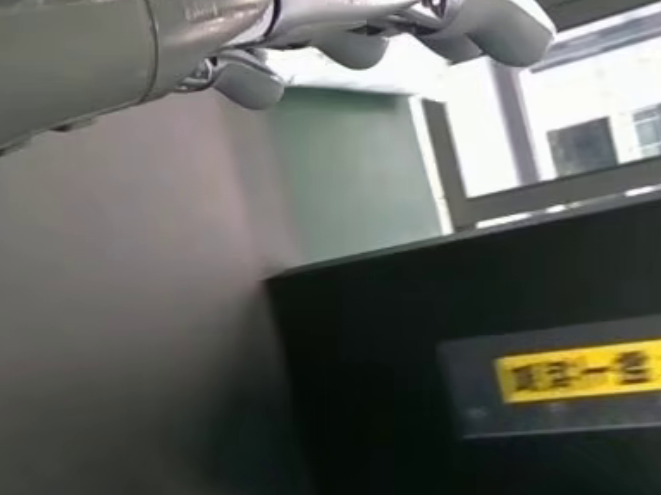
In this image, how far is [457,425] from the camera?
0.372 metres

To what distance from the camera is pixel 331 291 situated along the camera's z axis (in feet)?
1.308

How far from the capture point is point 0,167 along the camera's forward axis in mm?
289

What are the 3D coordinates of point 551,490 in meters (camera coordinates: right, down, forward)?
(0.105, 0.115, 0.353)

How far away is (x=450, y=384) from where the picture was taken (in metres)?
0.370

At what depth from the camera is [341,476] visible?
16.15 inches

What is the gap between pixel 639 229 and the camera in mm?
315

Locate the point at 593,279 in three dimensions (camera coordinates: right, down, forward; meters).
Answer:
(0.118, 0.014, 0.329)

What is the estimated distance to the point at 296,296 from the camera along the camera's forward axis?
0.411 meters

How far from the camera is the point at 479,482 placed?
37.0cm

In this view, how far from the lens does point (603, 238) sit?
0.323 meters

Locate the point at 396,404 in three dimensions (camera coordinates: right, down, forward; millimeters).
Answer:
(35, 81, 387)
